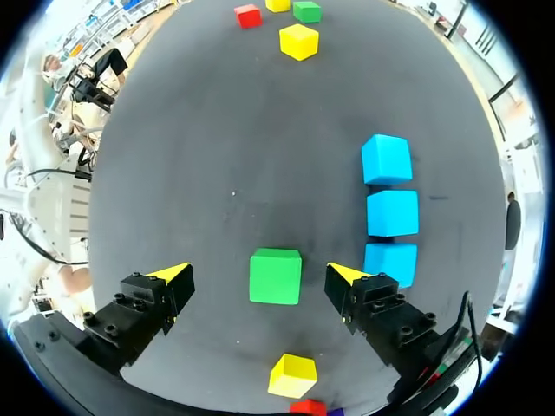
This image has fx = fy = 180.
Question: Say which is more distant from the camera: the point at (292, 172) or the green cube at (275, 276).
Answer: The point at (292, 172)

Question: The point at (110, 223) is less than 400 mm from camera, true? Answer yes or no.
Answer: Yes

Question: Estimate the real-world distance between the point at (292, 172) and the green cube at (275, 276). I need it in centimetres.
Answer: 7.7 cm

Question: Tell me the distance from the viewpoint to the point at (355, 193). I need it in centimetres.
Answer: 12.9 cm

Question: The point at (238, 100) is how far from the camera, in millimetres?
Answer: 150 mm

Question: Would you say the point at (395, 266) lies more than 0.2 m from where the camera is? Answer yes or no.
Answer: No

